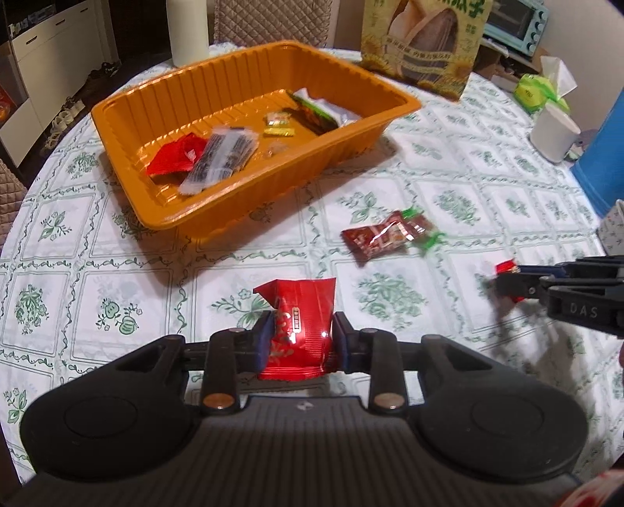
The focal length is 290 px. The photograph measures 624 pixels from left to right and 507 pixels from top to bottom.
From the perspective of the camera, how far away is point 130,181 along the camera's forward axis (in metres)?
0.155

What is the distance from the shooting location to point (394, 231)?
213mm

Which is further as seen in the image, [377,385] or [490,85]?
[490,85]

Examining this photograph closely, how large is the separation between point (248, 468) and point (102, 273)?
0.695 ft

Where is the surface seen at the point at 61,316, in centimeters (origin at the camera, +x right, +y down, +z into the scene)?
(-19.2, 5.5, 16.4)

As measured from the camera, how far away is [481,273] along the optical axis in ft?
0.723

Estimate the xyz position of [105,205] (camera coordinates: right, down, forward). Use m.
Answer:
(-0.187, -0.039, 0.224)

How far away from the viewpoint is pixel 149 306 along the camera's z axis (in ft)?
0.593

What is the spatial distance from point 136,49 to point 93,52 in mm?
502

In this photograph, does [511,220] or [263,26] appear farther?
[263,26]

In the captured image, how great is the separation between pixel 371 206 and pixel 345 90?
0.153m

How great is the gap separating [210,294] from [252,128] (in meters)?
0.193

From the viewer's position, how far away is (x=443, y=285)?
0.210 meters

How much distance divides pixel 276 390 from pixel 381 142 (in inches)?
10.59

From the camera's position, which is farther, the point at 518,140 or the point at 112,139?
the point at 518,140

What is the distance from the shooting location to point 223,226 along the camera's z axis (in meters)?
0.219

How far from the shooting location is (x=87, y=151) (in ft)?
0.866

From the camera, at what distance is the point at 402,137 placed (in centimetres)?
31.6

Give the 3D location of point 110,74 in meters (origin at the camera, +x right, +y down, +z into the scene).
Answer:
(-1.794, -1.594, 1.889)

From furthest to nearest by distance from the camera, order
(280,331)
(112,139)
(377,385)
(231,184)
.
1. (112,139)
2. (231,184)
3. (280,331)
4. (377,385)

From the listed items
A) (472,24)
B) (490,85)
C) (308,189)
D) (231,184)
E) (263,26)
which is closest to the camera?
(231,184)

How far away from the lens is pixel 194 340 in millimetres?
172

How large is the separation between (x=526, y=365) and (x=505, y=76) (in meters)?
1.279
